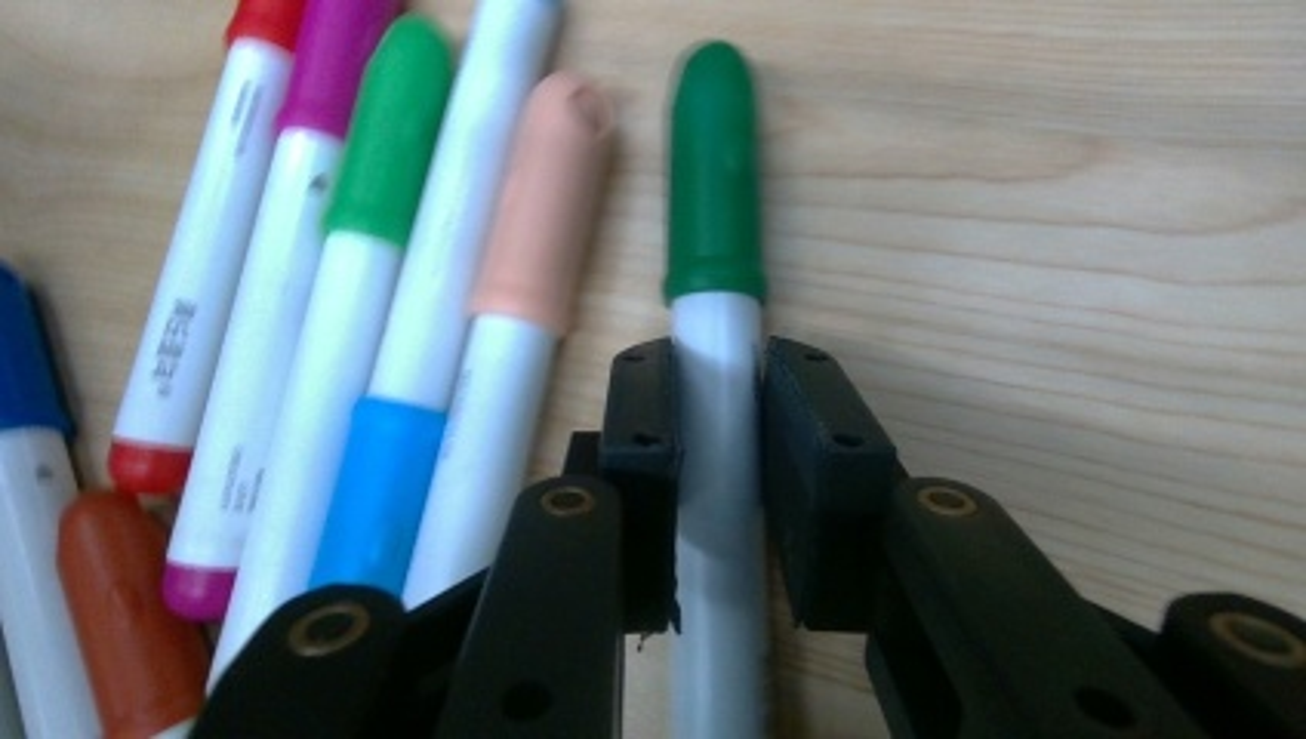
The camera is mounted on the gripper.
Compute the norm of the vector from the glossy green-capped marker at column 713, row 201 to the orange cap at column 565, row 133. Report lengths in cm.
3.5 centimetres
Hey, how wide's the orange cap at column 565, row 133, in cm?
1.6 centimetres
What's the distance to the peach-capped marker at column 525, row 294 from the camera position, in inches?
4.4 inches
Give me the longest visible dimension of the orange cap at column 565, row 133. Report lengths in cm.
4.3 centimetres
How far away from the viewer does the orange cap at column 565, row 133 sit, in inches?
4.5 inches
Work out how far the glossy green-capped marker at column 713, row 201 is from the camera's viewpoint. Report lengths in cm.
9.6 centimetres
